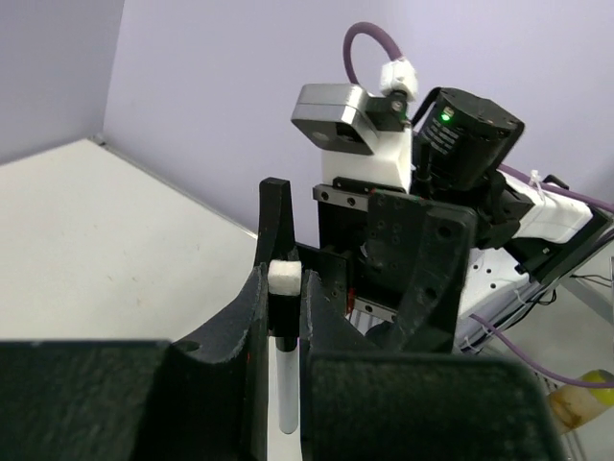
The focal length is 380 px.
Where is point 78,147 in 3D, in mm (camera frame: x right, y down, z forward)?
(-490, -184, 802)

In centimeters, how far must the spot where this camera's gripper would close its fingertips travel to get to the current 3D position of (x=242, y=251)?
65.8

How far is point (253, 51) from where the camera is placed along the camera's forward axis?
0.73m

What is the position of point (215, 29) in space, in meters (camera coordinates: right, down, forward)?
(-0.176, -0.396, 0.725)

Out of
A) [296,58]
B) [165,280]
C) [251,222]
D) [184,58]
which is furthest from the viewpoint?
[251,222]

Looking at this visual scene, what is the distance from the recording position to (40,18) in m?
0.59

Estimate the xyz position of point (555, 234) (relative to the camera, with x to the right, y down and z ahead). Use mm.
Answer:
(300, 2, 445)

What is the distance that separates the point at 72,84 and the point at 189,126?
0.23 m

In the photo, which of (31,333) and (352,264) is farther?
(31,333)

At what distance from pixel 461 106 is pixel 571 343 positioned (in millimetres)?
856

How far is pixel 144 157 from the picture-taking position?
0.90m

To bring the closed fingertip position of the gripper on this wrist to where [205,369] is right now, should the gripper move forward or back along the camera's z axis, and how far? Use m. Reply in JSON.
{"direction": "back", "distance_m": 0.104}

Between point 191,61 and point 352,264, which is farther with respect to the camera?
point 191,61

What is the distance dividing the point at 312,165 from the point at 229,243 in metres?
0.24

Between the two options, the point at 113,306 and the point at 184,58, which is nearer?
the point at 113,306

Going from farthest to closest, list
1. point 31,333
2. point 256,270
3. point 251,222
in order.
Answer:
point 251,222, point 31,333, point 256,270

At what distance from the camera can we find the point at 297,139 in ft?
2.57

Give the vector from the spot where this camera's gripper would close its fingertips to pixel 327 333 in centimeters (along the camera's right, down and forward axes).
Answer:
(1.1, 0.5, -6.4)

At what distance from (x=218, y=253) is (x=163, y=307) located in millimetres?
184

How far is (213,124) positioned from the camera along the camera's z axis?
2.677 ft

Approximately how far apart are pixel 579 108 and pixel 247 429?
0.78m

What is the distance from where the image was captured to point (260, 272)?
0.14 meters

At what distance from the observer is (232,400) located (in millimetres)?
62

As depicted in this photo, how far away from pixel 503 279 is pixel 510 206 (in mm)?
237

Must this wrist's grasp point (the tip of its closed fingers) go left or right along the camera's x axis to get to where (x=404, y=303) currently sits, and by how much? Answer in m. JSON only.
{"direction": "right", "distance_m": 0.058}

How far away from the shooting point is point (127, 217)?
712 millimetres

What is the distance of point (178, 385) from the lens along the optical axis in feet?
0.14
